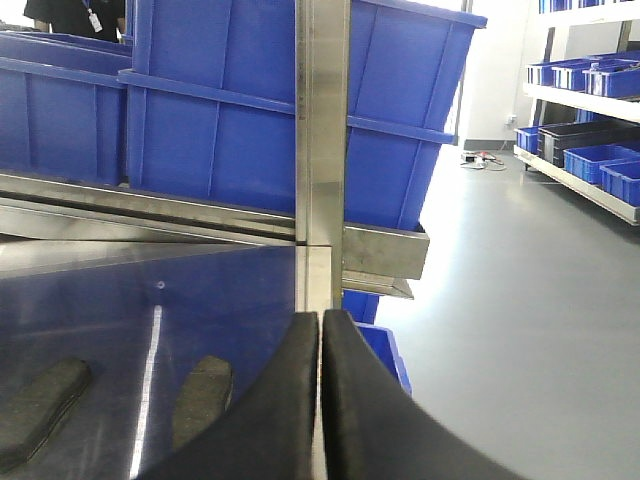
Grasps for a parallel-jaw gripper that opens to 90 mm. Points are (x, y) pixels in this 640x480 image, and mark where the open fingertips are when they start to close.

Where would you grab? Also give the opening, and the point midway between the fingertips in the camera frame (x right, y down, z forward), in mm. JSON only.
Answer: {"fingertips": [[165, 401], [240, 406]], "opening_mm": 55, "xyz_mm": [-86, 130, 362]}

